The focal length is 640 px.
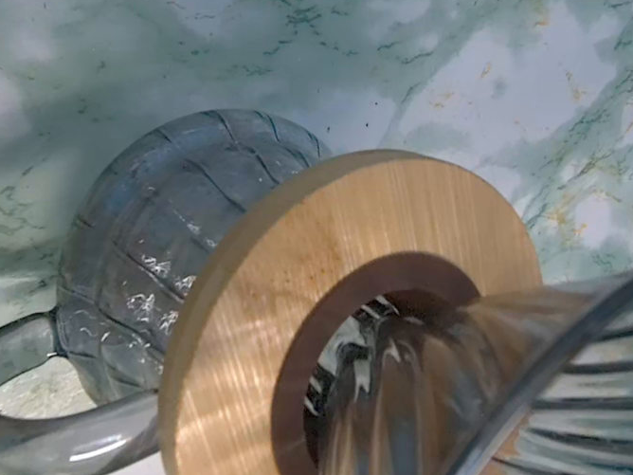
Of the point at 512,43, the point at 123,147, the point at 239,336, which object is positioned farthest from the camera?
the point at 512,43

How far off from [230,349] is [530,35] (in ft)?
0.737

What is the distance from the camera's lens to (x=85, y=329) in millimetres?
187

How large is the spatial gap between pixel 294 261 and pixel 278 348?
0.055ft

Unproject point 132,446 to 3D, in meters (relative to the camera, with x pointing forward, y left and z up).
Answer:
(0.138, 0.039, -0.041)

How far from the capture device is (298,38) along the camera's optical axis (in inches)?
9.04

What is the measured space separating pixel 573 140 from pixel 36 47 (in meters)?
0.247

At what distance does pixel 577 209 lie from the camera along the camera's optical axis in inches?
12.96

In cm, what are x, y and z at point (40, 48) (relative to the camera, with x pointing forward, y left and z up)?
(19.0, 8.2, 5.3)

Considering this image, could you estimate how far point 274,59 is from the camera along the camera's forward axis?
0.227 m

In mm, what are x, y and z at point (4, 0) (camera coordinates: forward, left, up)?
(183, 89, 64)

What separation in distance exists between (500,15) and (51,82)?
0.186 meters

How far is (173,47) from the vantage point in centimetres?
20.9

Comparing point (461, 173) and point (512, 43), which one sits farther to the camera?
point (512, 43)

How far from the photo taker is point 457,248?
14.5 centimetres

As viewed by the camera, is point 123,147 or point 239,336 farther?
point 123,147

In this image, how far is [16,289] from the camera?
204mm

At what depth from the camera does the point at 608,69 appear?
31.6 centimetres

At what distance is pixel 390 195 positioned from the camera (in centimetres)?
13.2

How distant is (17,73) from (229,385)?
12.1 centimetres

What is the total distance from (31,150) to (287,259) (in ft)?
0.370

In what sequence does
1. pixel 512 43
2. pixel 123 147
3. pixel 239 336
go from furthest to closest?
1. pixel 512 43
2. pixel 123 147
3. pixel 239 336
